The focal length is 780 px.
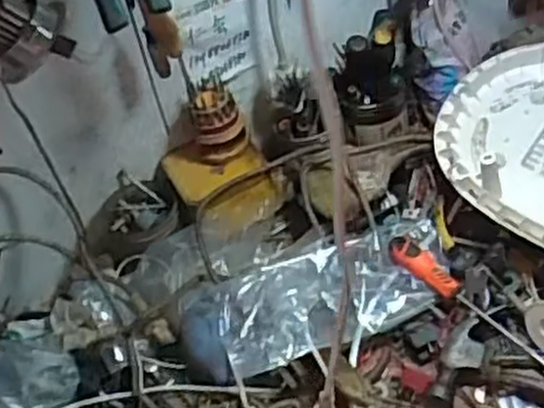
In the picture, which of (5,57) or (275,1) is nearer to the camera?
(5,57)

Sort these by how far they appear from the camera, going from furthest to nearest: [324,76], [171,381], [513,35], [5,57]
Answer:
[513,35] → [324,76] → [171,381] → [5,57]

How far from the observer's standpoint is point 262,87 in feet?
2.941

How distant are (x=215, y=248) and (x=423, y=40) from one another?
0.322 meters

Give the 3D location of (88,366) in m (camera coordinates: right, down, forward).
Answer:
(-0.173, 0.154, 0.778)

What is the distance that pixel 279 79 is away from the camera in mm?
789

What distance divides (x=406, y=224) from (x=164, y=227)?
25.4cm

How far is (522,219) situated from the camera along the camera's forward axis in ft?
2.374

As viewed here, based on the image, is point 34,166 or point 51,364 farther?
point 34,166

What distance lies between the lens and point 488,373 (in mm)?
687

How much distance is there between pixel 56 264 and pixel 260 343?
28.5cm

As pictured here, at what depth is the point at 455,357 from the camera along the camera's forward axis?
0.699 metres

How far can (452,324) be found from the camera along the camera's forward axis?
74.2cm

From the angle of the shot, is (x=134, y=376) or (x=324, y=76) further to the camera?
(x=324, y=76)

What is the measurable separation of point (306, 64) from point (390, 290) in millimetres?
274

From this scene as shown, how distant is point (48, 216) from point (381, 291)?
1.159ft

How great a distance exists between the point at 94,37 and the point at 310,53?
0.753 feet

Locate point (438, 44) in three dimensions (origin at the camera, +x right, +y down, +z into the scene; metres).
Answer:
(0.188, -0.180, 0.863)

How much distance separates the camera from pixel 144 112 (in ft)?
2.733

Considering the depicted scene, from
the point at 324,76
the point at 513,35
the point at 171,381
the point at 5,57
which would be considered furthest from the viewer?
the point at 513,35

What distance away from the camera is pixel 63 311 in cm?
81.8

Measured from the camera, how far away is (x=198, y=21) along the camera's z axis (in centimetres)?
79.6

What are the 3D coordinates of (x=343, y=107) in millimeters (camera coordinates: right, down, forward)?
(80, -107, 861)
